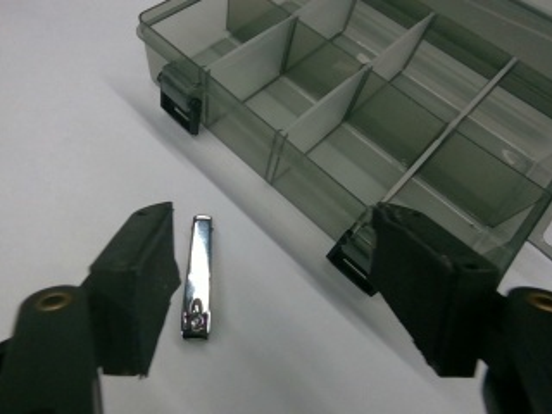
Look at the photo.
Give me the depth of the point at x=188, y=328. Measure in cm. -> About 15.1cm
Where in the image do you see the small silver nail clipper, and how far from the camera (in cm)? Write "absent" for anything that's not in the picture. -> x=195, y=276, 16.2cm
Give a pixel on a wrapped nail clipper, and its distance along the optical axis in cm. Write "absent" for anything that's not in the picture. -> absent
How much more remote from the camera is the point at x=449, y=388 than the point at x=73, y=319? Measure in cm. -> About 10.5cm
